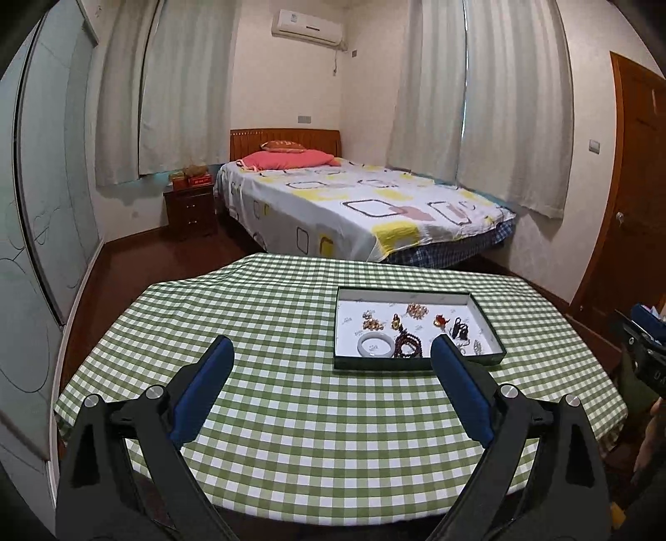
[request] Estimate the real-world distance between point (384, 193) and point (272, 118). Report lengths in m.
[reply] 1.85
[request] What's the depth to point (215, 435) (m)?
[reply] 0.27
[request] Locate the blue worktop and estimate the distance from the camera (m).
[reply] not in frame
